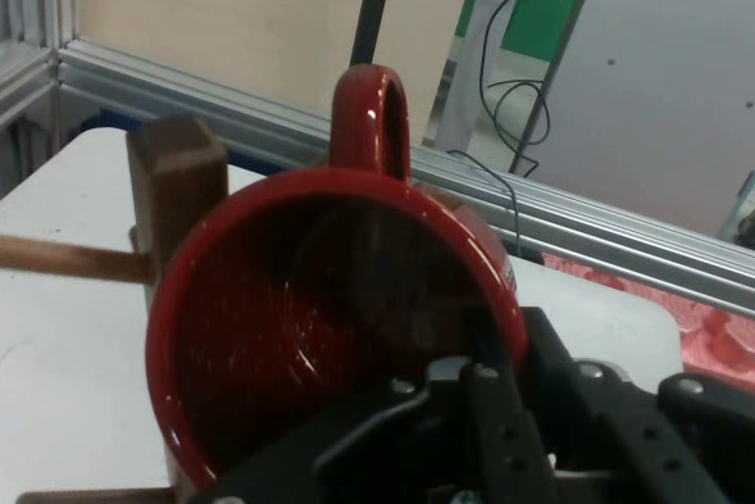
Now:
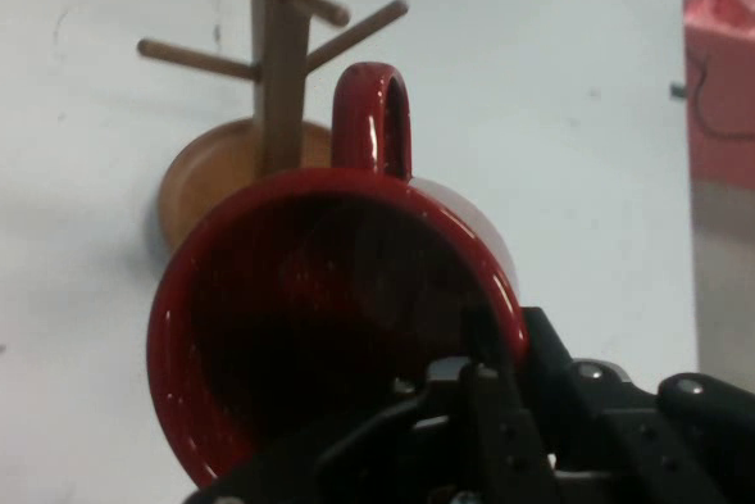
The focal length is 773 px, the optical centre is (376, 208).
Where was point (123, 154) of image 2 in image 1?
out of view
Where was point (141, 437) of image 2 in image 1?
out of view
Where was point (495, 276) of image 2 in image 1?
moved
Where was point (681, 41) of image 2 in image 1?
hidden
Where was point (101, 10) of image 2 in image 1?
[47, 353]
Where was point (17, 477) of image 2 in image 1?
out of view
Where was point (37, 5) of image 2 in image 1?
out of view
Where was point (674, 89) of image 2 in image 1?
hidden
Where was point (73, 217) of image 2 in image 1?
out of view
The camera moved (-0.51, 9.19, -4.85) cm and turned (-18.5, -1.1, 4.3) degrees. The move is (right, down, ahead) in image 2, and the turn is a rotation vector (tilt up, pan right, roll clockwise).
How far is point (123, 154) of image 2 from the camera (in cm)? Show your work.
Match in image 1: out of view, so can't triangulate
Depth: about 53.0 cm
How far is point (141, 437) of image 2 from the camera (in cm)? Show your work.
Match in image 1: out of view, so can't triangulate
Depth: about 42.3 cm
